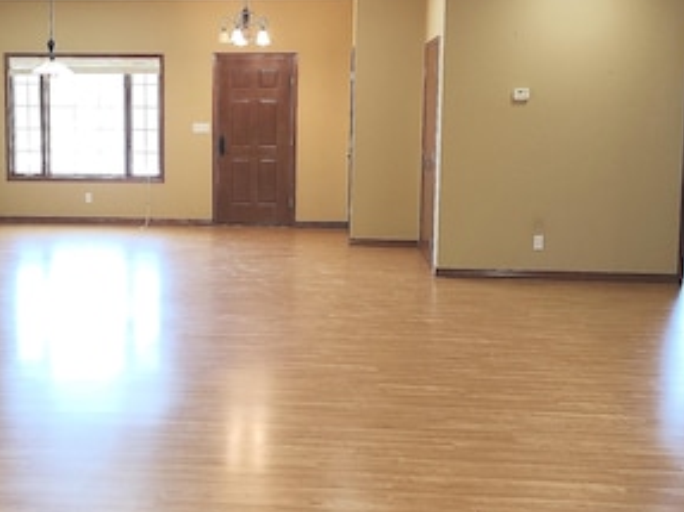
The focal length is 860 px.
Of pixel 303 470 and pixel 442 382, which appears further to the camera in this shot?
pixel 442 382

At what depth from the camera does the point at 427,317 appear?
6.09 m

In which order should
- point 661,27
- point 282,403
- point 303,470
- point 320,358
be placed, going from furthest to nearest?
point 661,27 > point 320,358 > point 282,403 > point 303,470

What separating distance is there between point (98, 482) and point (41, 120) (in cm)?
784

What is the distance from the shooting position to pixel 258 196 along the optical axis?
10.3 metres

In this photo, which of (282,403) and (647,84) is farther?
(647,84)

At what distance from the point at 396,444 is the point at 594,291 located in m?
3.85

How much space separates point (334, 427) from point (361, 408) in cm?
29

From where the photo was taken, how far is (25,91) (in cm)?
1008

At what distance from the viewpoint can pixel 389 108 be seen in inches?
346

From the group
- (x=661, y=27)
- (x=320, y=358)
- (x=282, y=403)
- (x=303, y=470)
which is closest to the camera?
(x=303, y=470)

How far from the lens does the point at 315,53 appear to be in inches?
395

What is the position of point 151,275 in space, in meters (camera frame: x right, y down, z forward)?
(-1.65, 0.16, 7.31)

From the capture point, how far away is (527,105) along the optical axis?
24.0ft

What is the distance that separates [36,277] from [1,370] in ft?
8.65

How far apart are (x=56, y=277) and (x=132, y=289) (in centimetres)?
84

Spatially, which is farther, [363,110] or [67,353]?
[363,110]

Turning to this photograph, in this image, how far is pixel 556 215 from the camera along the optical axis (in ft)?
24.5

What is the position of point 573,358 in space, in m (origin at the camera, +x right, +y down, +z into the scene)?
(1.32, 0.58, 5.23)

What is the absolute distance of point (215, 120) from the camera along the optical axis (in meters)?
10.1

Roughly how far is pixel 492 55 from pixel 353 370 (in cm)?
351

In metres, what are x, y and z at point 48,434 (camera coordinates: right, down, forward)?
(-1.30, 0.79, 3.73)

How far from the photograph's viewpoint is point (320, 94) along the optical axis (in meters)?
10.1
